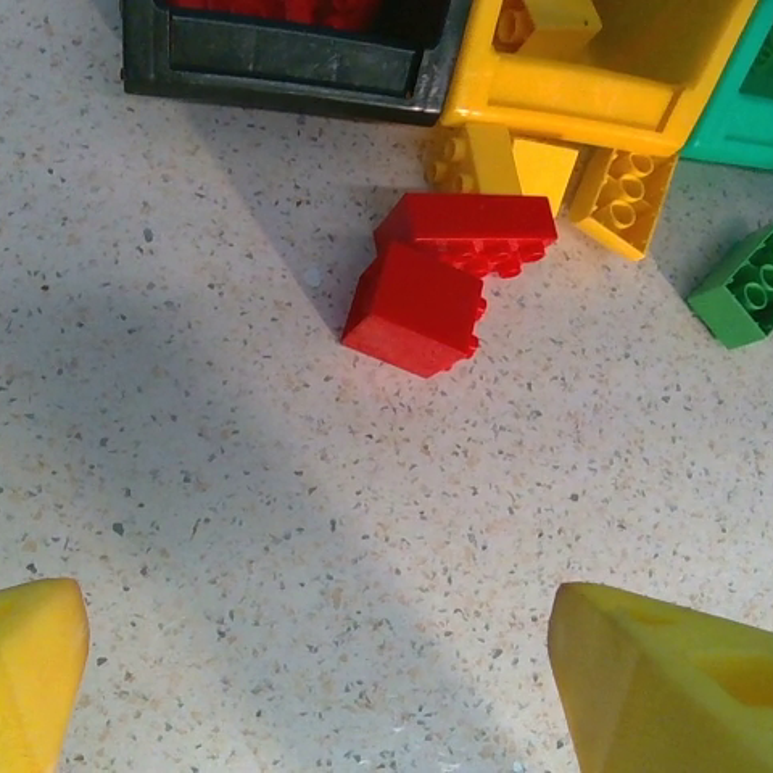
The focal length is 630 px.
Q: From which side should air be blown at the yellow lego near (624,186) to move it away from the photo's middle, left or right?
A: left
Q: If the arm is centered on the yellow lego near (624,186) and needs to be centered on the red studded plastic brick near (416,310), does it move right or left in the camera view?
A: left
Q: To put the yellow container near (632,89) at the image centre by sliding the object itself, should it move left or right?
A: left
Q: A scanner reads this picture one horizontal line at a time, beginning with the bottom line. Which of the red studded plastic brick near (416,310) or the yellow lego near (624,186) does it reach first?
A: the red studded plastic brick
